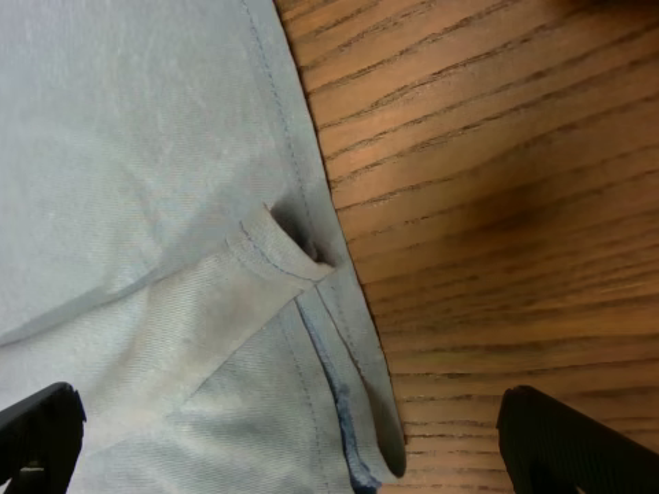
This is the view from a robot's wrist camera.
Up or down in my own frame, to aim at the cloth @ [84, 129]?

Up

Sideways distance, fingertips to the cloth @ [84, 129]?

Left by 0.082 meters

From the tips of the fingers, how far forward along the approach axis is the cloth @ [84, 129]?

0.107 meters

